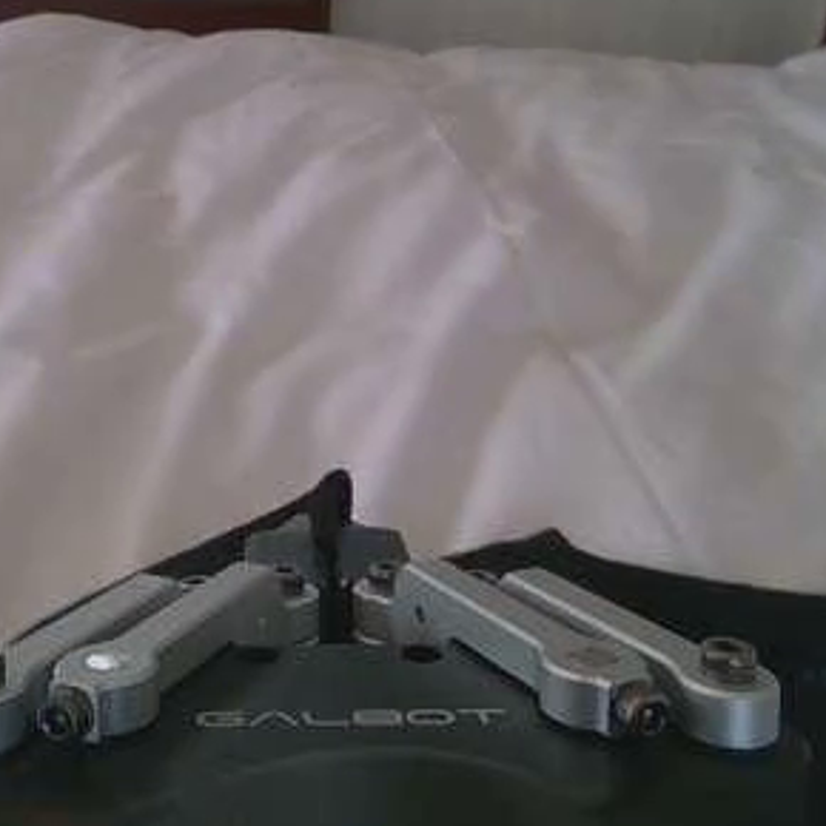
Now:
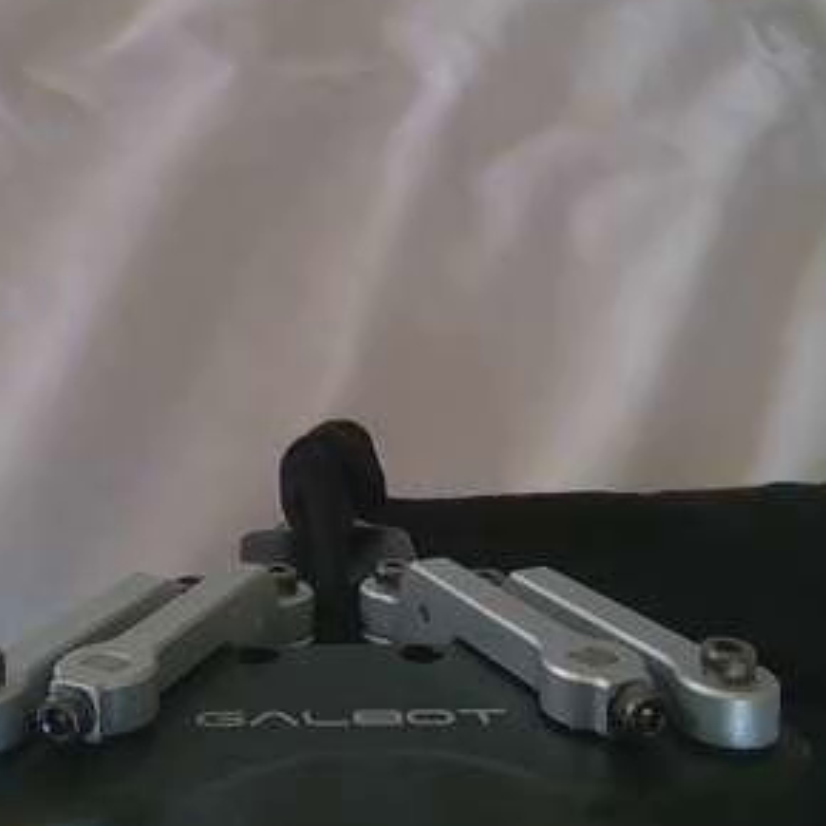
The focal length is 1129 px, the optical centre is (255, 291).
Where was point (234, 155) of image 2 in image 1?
[44, 430]
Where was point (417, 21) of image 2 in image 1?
[202, 278]
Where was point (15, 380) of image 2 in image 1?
out of view
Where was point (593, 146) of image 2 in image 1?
[339, 346]
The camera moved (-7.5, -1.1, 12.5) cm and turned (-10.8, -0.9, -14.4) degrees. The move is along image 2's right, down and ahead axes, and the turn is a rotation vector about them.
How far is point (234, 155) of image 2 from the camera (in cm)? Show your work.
Same point in image 1: (44, 430)
Lens distortion: small
Without the rotation = (44, 430) rotated by (10.8, 0.9, 14.4) degrees = (61, 164)
Shift in x = 61 - 234 = -173 px
Pixels from centre = 61 - 255 = -194 px
Depth = (focal length · move right - pixels from centre · move ahead) / shift = (1129 · (-7.5) - (-194) · 12.5) / (-173) = (-8467.5 - (-2425)) / (-173) = -6042.5 / (-173) = 34.9 cm
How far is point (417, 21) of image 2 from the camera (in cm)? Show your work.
Same point in image 1: (202, 278)
Lens distortion: small
Without the rotation = (202, 278) rotated by (10.8, 0.9, 14.4) degrees = (251, 54)
Shift in x = 251 - 417 = -166 px
Pixels from centre = 251 - 255 = -4 px
Depth = (focal length · move right - pixels from centre · move ahead) / shift = (1129 · (-7.5) - (-4) · 12.5) / (-166) = (-8467.5 - (-50)) / (-166) = -8417.5 / (-166) = 50.7 cm
